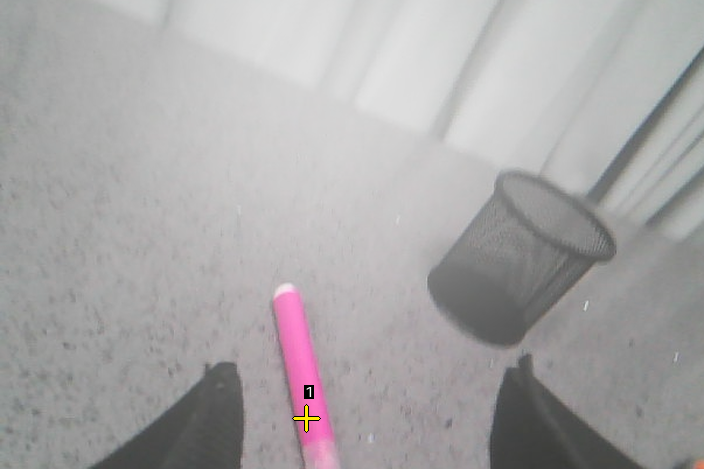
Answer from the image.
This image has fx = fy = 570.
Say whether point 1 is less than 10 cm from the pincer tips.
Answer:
no
